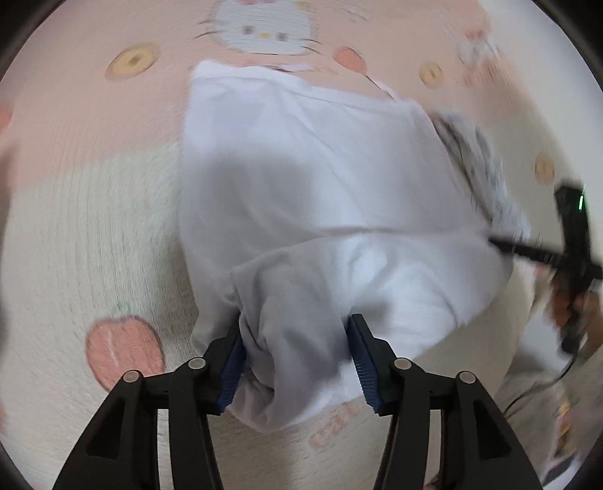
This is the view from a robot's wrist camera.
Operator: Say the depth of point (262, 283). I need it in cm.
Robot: 10.3
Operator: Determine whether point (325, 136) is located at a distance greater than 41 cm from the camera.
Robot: No.
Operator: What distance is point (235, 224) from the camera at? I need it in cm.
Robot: 14.1
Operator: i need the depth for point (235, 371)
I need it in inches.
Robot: 3.2
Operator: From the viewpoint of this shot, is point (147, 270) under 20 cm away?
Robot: Yes.
